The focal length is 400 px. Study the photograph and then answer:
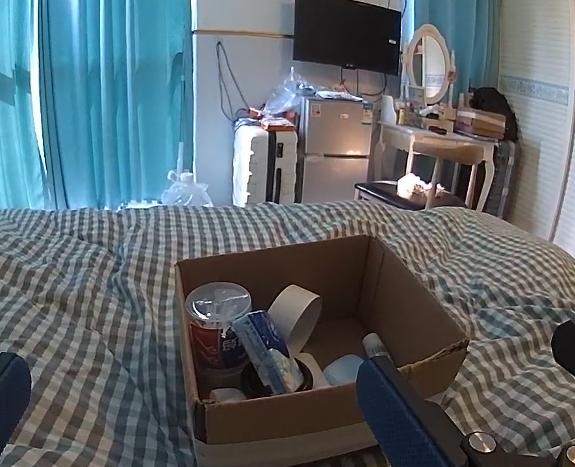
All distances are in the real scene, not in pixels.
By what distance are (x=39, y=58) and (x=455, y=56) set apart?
2.676 m

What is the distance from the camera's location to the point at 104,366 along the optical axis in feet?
1.106

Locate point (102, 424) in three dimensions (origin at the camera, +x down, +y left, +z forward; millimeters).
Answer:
(153, 139, 266)

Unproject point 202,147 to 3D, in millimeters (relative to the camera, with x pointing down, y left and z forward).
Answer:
(-512, 494, 2305)

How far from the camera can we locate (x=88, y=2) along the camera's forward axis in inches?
71.56

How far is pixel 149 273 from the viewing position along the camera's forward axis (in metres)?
0.512

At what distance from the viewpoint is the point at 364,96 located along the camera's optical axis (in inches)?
96.22

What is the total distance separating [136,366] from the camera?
365mm

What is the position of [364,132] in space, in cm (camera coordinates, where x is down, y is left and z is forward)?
(-55.2, -44.6, 216.1)

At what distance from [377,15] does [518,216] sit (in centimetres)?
167.2

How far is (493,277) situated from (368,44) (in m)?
2.111

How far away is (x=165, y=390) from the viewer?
0.344 m

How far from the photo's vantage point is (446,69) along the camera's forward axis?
2445 millimetres

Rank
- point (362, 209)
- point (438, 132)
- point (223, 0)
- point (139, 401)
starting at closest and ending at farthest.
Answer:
point (139, 401) → point (362, 209) → point (223, 0) → point (438, 132)

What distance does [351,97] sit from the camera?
6.985 ft

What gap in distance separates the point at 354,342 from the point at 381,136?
214.8cm

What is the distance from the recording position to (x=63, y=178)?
7.022ft

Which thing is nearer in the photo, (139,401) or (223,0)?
(139,401)

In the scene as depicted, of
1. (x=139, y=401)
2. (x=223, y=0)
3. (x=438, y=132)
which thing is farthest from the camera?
(x=438, y=132)

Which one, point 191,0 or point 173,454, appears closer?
point 173,454

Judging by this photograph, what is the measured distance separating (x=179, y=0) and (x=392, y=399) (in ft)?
8.067

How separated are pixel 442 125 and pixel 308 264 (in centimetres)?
227.6

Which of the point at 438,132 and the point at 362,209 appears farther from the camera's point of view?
the point at 438,132
